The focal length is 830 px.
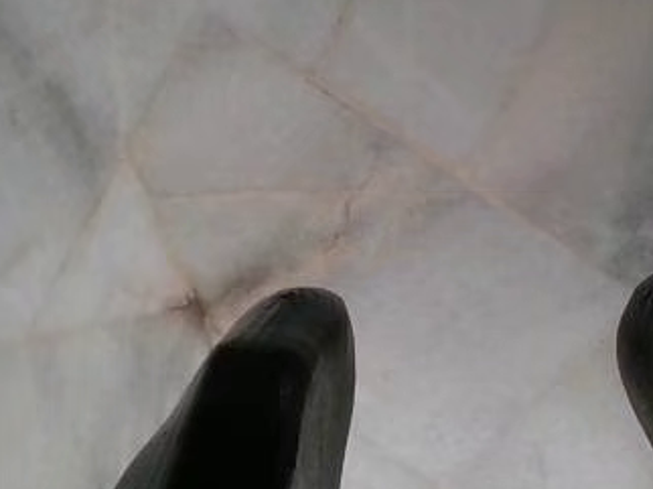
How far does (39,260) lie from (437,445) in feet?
1.307

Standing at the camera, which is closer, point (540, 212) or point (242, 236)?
point (540, 212)

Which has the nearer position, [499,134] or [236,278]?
[499,134]

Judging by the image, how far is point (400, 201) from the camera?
67.2 centimetres

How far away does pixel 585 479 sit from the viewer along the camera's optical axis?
2.145 ft

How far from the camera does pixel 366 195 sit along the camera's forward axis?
680mm

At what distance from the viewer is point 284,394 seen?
71 millimetres

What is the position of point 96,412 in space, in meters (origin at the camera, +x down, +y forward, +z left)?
(0.156, 0.788, 0.211)

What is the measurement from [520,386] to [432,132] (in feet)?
0.722

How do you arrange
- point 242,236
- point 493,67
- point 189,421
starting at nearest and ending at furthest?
point 189,421 < point 493,67 < point 242,236

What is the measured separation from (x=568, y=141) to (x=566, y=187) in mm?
37

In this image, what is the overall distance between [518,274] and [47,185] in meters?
0.428

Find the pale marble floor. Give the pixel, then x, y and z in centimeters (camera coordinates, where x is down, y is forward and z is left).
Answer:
[384,31], at (-17.2, 66.0, -4.7)

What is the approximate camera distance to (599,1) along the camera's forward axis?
60.9cm

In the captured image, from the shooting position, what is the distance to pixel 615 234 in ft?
2.047

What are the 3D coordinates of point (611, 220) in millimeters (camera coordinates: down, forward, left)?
(-20, 624, -224)

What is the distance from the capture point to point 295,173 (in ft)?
2.285

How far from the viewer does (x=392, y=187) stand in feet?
2.206
